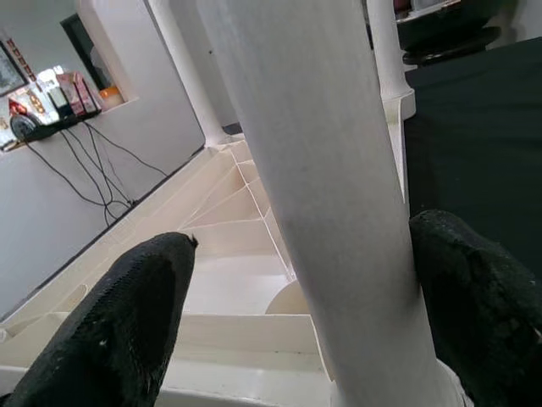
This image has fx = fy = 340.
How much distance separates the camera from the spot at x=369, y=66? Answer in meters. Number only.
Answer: 0.070
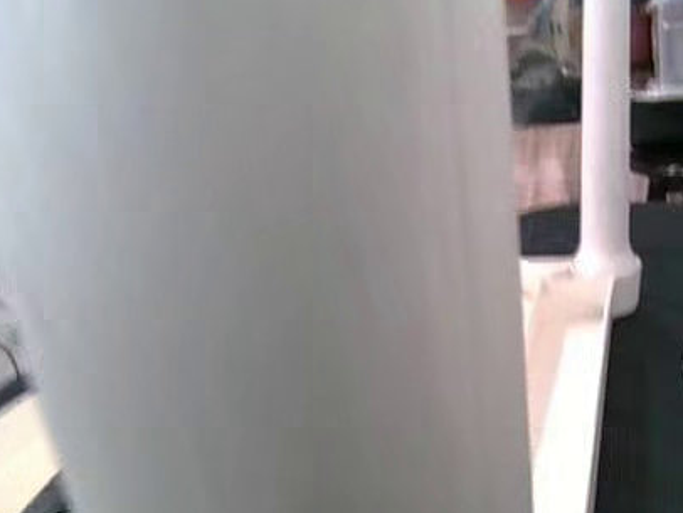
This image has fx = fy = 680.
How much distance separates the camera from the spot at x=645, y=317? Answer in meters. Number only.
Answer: 0.435
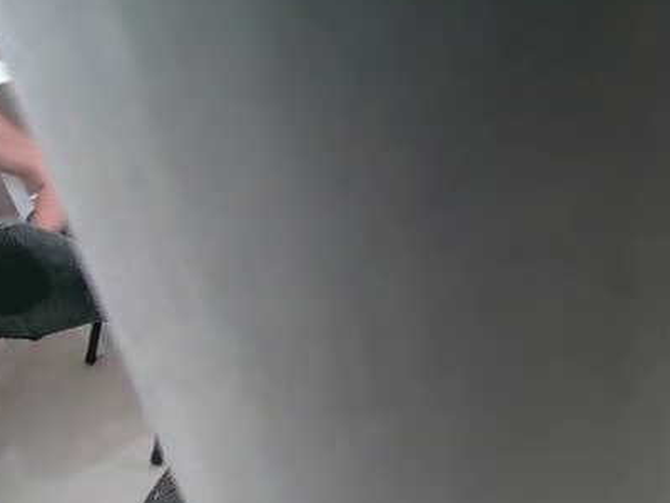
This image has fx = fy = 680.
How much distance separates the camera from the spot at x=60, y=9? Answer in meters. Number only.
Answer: 0.046
